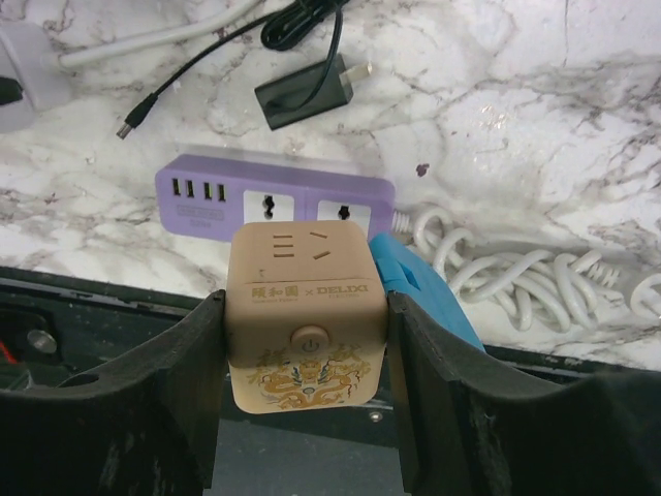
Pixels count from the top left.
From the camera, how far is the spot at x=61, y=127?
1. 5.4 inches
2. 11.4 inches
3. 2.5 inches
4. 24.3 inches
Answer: 2
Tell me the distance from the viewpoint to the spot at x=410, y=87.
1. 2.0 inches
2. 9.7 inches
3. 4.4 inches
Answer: 2
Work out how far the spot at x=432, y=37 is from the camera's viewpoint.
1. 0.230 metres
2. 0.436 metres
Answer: 1
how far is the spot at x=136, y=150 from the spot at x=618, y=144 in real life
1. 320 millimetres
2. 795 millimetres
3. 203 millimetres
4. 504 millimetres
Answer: 1
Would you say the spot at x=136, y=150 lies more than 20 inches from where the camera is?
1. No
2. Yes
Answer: 1
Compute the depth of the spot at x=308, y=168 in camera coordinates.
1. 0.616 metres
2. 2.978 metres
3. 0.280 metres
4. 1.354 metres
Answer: 3
